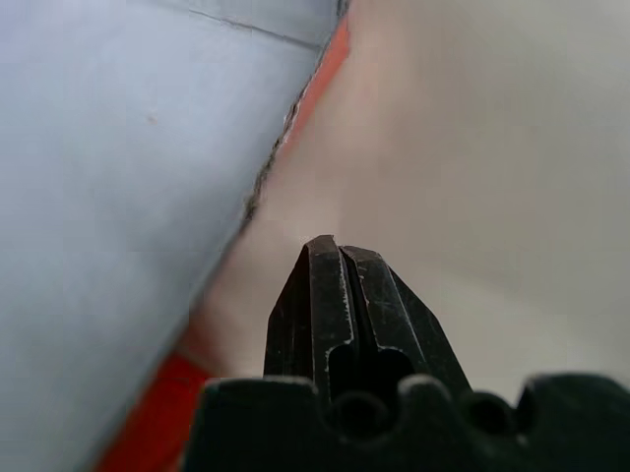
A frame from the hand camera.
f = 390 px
The estimated depth of point column 142, row 333 from the camera is 15.9 cm.
From where the picture was taken, point column 355, row 311 is about 7.0 cm away.
The distance between the lens and point column 390, row 277 is 7.6 cm.
Measured point to point, point column 375, row 285 and point column 142, row 333 are 12.2 cm apart.
The camera is separated from point column 199, row 42 by 16.3 cm.
